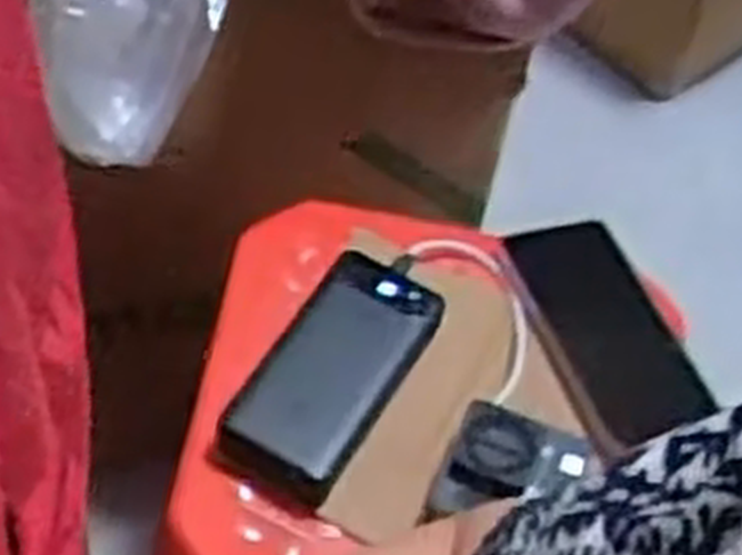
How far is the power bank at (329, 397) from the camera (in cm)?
82.9
